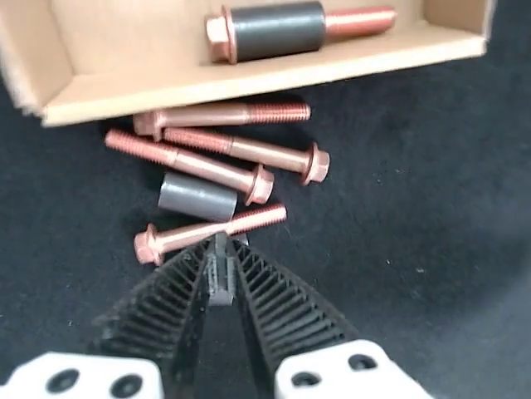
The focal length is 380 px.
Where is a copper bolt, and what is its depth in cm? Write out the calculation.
Location: (255, 183)
Endpoints: (129, 154), (271, 188)
Span in the image = sqrt((271 - 129)^2 + (188 - 154)^2) = 146 px
Real span ≈ 6.2 cm
Distance = focal length * real span / span in the image = 380 * 6.2 / 146 = 16.1 cm
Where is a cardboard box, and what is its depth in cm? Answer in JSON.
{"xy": [84, 60], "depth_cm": 14.8}
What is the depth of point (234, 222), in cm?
17.0
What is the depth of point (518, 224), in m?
0.182
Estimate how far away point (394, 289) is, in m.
0.197
